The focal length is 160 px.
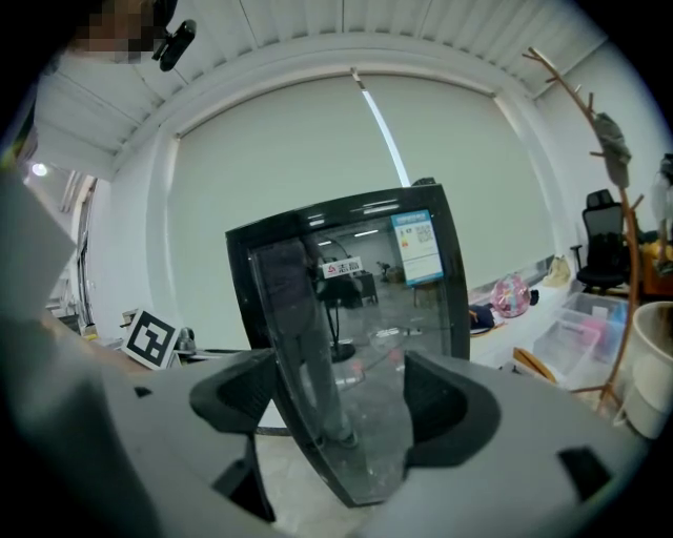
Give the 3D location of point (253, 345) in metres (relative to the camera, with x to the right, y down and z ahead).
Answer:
(-0.140, 0.124, 0.233)

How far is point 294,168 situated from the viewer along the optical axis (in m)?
0.86

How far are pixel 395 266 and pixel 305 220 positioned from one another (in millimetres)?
152

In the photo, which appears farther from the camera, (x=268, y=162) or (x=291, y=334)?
(x=268, y=162)

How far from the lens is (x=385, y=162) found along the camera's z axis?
85.3 centimetres

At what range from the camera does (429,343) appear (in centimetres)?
23.4

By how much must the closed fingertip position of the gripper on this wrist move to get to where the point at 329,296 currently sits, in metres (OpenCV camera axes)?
(-0.005, -0.014, 0.127)

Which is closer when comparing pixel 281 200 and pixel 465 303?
pixel 465 303

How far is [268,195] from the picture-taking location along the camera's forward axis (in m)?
0.87

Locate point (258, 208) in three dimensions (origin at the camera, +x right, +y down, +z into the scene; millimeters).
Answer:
(-486, -381, 874)

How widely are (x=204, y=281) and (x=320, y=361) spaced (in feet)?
3.59

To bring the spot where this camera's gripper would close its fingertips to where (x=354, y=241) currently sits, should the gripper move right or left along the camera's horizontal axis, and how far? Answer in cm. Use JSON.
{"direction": "right", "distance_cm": 3.2}

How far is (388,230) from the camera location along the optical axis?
0.23 metres

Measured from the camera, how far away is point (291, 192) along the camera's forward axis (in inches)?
34.20

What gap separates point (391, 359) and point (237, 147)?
145.7 centimetres

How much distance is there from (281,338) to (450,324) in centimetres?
28.5

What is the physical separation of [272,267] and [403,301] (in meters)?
0.21

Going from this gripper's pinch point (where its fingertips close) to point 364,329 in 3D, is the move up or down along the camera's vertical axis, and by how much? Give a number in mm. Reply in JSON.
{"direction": "down", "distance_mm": 34}

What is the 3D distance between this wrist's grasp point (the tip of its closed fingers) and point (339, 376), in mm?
182

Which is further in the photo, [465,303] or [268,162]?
[268,162]

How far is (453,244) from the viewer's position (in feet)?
0.74

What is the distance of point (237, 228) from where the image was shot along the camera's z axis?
23.0 centimetres

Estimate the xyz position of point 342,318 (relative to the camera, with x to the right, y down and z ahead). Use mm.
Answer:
(7, 73, 234)

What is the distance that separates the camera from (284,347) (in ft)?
0.78

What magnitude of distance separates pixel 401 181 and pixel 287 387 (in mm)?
1084
